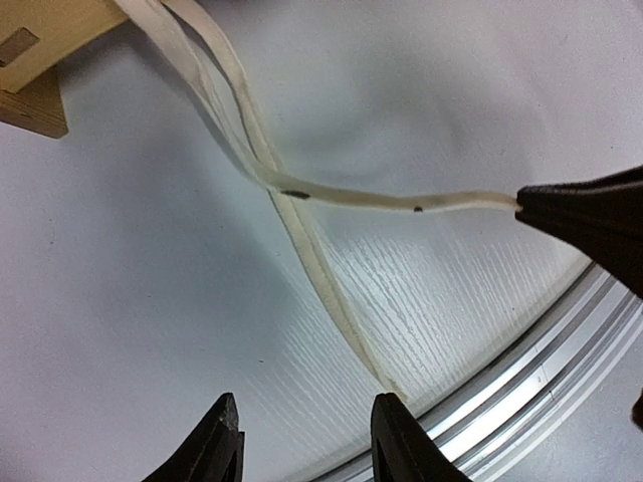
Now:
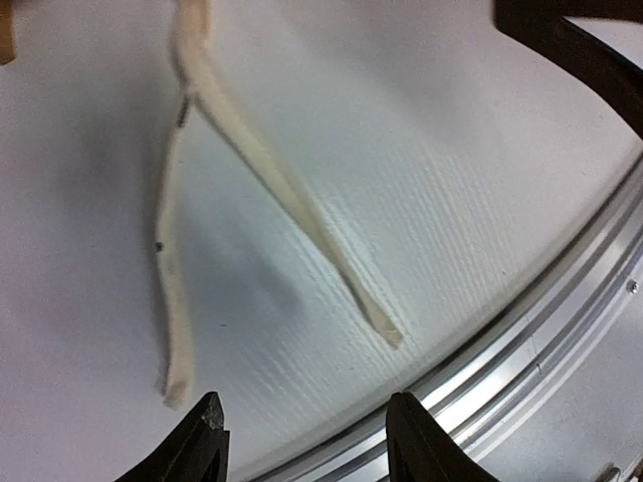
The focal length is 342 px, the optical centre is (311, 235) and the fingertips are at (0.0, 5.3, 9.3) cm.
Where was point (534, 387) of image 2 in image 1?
[547, 412]
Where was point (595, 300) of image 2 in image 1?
[612, 322]
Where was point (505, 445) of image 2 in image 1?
[520, 466]
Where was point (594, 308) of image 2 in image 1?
[610, 331]
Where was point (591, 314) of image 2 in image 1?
[607, 337]
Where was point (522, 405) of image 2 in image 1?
[535, 429]
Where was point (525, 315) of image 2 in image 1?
[539, 342]
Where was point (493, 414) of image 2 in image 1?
[505, 438]
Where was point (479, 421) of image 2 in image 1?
[490, 445]
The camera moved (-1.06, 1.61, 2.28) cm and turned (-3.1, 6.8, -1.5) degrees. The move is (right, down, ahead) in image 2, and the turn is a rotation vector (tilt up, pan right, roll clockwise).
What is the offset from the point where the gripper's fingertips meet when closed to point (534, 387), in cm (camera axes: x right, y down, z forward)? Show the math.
In image 1: (547, 412)
Lens distortion: too large to triangulate
Depth ≈ 18.5 cm
Right of the camera ≈ 15.4 cm
Down from the camera ≈ 10.4 cm
From the fingertips = (right, down, depth) - fingertips = (15.4, 10.4, 18.5) - (0.0, 5.3, 9.3) = (15.4, 5.1, 9.2) cm
Between the fingers? no
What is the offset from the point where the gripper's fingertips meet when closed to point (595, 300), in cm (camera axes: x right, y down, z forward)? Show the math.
In image 1: (612, 322)
Lens distortion: too large to triangulate
Depth ≈ 19.1 cm
Right of the camera ≈ 21.2 cm
Down from the camera ≈ 4.9 cm
From the fingertips = (right, down, depth) - fingertips = (21.2, 4.9, 19.1) - (0.0, 5.3, 9.3) = (21.2, -0.4, 9.8) cm
Between the fingers? no
